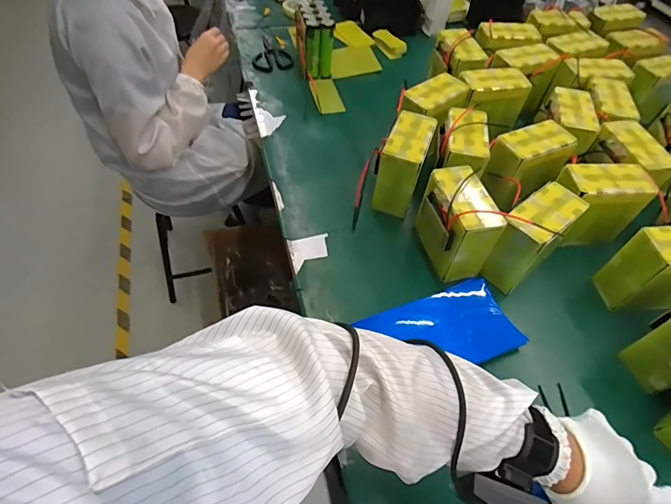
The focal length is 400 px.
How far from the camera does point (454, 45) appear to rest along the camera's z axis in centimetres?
92.4

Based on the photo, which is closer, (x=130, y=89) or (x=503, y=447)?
(x=503, y=447)

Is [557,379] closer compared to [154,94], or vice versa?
[557,379]

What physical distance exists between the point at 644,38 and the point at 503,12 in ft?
1.307

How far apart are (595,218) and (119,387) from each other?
772 mm

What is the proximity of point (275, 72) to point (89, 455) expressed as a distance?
1086 millimetres

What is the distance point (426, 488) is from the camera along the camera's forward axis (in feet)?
1.793

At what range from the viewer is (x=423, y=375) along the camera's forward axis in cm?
31.9

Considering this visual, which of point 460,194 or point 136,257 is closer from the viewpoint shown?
point 460,194

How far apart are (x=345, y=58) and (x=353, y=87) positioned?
164mm

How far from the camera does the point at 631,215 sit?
2.369 feet

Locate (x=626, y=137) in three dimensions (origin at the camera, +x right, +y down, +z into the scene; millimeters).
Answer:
(539, -211, 751)

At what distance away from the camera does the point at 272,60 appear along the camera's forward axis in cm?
111.7

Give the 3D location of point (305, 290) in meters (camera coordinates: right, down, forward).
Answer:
(-0.051, 0.067, 0.698)

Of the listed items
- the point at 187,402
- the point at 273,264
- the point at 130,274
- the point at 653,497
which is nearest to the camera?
the point at 187,402

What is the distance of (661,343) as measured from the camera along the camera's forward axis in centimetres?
57.0

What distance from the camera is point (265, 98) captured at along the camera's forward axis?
99.4 cm

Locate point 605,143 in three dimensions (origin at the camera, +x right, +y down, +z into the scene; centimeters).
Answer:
(51.7, -20.7, 77.7)

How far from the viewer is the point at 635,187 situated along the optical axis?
0.678 meters

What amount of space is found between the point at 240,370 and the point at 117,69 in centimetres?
75.8

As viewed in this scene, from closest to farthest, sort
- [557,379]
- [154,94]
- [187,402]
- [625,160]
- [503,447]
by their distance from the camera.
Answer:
[187,402], [503,447], [557,379], [625,160], [154,94]

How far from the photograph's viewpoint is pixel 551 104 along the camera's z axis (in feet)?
2.751

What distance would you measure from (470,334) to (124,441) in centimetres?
54.6
